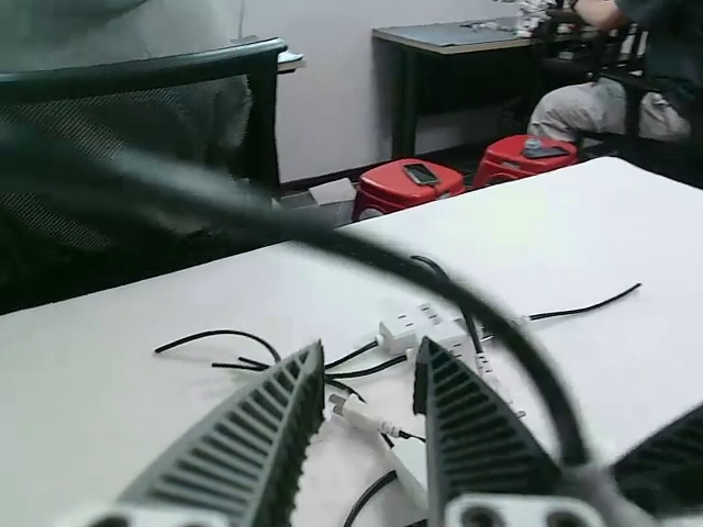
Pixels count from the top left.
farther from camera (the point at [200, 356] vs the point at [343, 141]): the point at [343, 141]
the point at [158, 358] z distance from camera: 34.8 cm
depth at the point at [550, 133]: 151.4 cm
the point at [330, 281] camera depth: 41.0 cm
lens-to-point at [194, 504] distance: 8.3 cm
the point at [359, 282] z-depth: 41.0 cm
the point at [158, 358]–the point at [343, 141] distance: 157.9 cm
